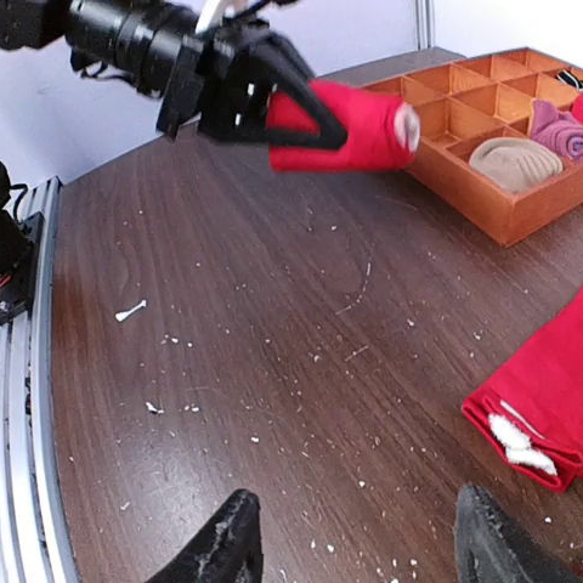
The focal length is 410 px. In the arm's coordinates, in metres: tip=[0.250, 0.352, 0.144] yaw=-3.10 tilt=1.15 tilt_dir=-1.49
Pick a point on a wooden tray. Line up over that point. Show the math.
Wooden tray: pixel (452, 108)
Spot straight below the gripper: (385, 555)
Error right in the image ≈ 0.106 m
Error up in the image ≈ 0.408 m
Image right, in the arm's axes = (cos(yaw), sin(yaw)) = (cos(-3.10), sin(-3.10)) = (-0.999, -0.042)
Image up, in the arm's axes = (-sin(yaw), cos(yaw)) = (0.042, -0.999)
Move = error right * image right + error up * image up = 0.106 * (-0.999, -0.042) + 0.408 * (0.042, -0.999) = (-0.089, -0.412) m
Goal = tip + move = (0.250, 0.352) + (-0.089, -0.412) = (0.161, -0.060) m
Length of the move = sqrt((-0.089)^2 + (-0.412)^2) = 0.422 m
Lined up to begin with (within 0.02 m)? 0.422 >= 0.02, so no
